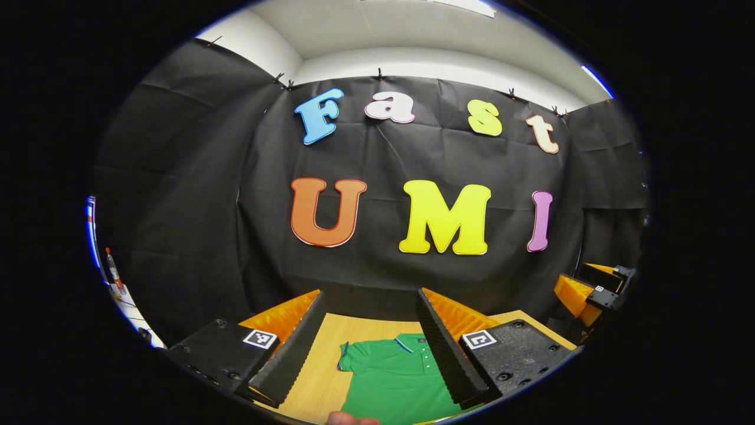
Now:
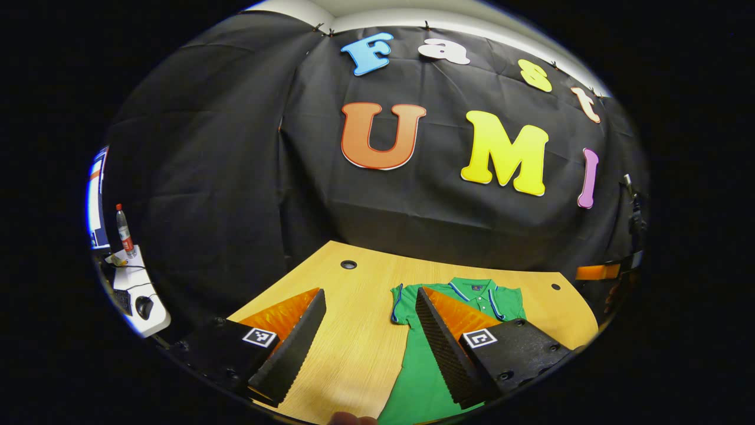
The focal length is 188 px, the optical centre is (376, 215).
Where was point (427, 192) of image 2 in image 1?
[368, 264]
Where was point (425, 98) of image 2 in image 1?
[366, 171]
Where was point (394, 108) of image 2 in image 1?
[337, 185]
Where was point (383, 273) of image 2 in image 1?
[334, 331]
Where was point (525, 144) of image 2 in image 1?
[464, 207]
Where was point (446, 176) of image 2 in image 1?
[385, 250]
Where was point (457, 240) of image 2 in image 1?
[401, 304]
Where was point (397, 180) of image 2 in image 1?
[342, 255]
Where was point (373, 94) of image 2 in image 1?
[319, 167]
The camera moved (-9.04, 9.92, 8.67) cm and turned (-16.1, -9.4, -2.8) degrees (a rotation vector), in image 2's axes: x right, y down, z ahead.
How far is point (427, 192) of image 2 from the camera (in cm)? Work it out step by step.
Same point in image 1: (368, 264)
Lens distortion: too large to triangulate
Depth by eye: about 59.8 cm
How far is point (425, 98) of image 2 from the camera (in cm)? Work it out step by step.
Same point in image 1: (366, 171)
Lens distortion: too large to triangulate
Depth by eye: about 54.8 cm
